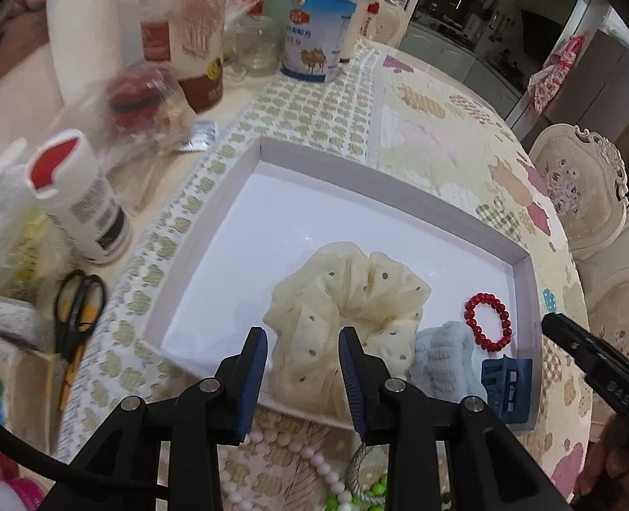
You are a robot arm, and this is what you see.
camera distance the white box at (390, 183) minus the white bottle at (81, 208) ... 123 millimeters
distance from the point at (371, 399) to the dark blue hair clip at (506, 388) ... 195 millimeters
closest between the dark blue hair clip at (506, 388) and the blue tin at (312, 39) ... the dark blue hair clip
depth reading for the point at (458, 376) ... 145 millimeters
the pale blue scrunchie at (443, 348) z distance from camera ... 156 millimeters
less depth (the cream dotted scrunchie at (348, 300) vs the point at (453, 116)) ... the cream dotted scrunchie at (348, 300)
